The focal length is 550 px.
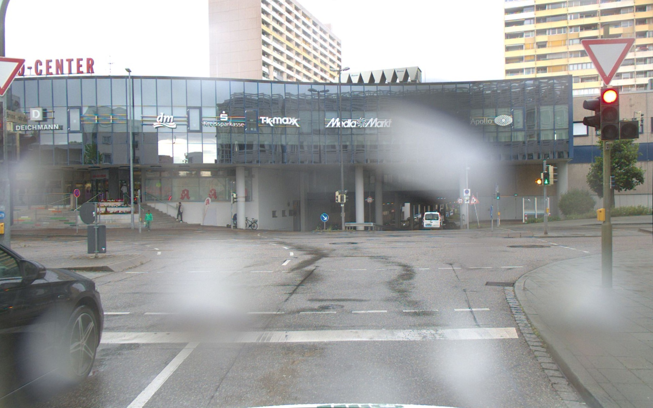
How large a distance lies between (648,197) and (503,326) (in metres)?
54.5

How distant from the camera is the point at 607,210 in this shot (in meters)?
44.3

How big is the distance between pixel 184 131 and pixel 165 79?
4.31 meters

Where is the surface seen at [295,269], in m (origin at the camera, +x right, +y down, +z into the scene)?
(-0.82, 1.48, 12.37)

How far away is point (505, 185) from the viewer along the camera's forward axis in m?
56.8

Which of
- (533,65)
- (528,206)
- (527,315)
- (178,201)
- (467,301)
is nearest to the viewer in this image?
(527,315)

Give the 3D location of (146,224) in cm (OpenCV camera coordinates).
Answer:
(-1492, 185, 4413)

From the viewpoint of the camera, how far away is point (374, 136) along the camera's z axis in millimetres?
50055

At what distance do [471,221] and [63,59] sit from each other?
5056 centimetres

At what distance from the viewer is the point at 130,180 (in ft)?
173

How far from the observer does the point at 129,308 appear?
750cm

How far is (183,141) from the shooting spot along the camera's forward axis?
151 feet

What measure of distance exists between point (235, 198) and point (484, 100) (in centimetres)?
2391

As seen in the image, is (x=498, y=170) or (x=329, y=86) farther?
(x=498, y=170)

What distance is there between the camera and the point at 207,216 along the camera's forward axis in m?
51.4

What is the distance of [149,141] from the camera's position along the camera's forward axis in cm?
4539

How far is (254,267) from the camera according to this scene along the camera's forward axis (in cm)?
1299

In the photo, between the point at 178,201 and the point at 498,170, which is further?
the point at 498,170

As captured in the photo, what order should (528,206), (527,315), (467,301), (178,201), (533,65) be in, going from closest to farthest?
(527,315), (467,301), (533,65), (178,201), (528,206)

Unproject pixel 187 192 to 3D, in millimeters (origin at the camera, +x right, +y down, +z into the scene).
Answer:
(-13446, -681, 51075)

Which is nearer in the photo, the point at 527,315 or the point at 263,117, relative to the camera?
the point at 527,315

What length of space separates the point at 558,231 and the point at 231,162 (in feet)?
92.8

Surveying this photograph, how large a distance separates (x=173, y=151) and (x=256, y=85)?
8.93 metres
